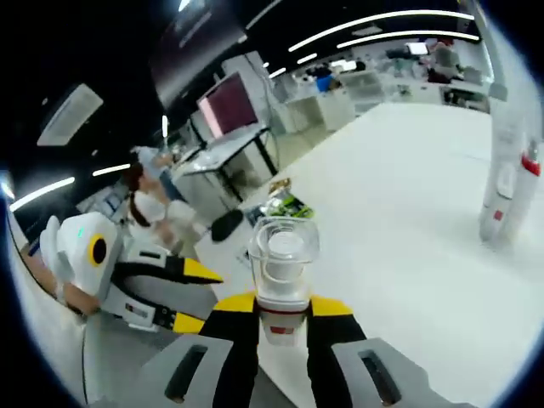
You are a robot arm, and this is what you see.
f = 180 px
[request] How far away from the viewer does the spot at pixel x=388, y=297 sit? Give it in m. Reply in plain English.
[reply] In camera coordinates, the spot at pixel x=388, y=297 has a depth of 0.170 metres.
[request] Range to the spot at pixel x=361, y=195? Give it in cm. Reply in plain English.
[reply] In this image, the depth of the spot at pixel x=361, y=195 is roughly 32.1 centimetres.
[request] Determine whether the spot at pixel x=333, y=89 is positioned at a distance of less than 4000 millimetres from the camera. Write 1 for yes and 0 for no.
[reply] 1
